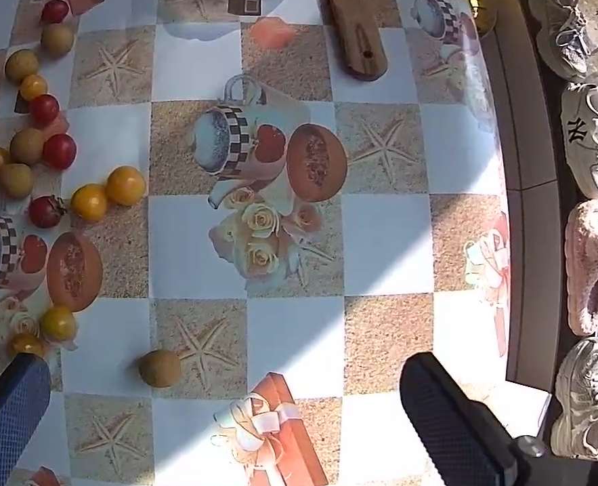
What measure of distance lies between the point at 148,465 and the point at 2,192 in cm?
21.3

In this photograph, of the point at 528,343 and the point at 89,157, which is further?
the point at 528,343

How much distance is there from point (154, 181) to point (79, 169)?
53mm

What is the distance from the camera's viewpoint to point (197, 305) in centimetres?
24.9

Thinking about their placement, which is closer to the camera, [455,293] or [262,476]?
[262,476]

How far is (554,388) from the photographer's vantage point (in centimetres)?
71.5

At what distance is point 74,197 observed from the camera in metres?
0.224

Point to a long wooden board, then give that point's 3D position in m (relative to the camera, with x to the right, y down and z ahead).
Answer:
[353,13], at (0.046, -0.167, 0.275)

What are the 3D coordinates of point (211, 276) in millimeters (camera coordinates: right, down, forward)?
(-53, 21, 252)

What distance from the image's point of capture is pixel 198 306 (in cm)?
24.9

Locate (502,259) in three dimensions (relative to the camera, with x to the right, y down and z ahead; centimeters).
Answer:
(14.9, 1.2, 27.6)

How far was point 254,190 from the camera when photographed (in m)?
0.260

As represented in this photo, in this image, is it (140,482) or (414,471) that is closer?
(140,482)

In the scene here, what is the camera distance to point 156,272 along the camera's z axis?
0.810 ft

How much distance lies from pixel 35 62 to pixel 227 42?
13.9 centimetres

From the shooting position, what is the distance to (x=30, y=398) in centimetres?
8.3

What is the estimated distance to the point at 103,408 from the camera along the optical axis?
0.233 m
